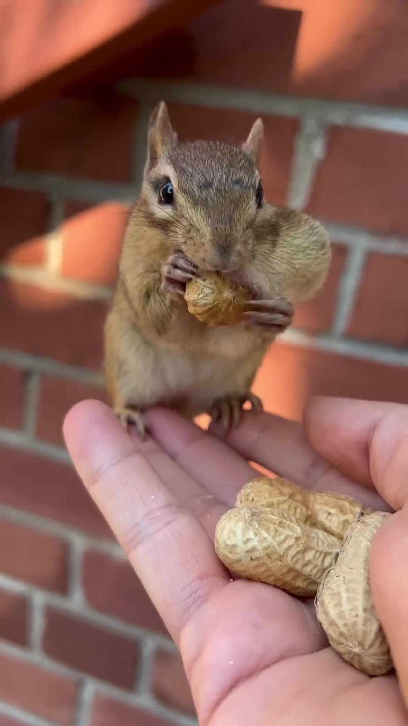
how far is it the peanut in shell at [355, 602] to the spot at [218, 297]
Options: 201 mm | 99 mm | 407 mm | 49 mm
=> 99 mm
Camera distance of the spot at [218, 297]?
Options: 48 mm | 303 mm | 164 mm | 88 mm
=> 303 mm
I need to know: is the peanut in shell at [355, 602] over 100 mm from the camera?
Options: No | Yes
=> Yes
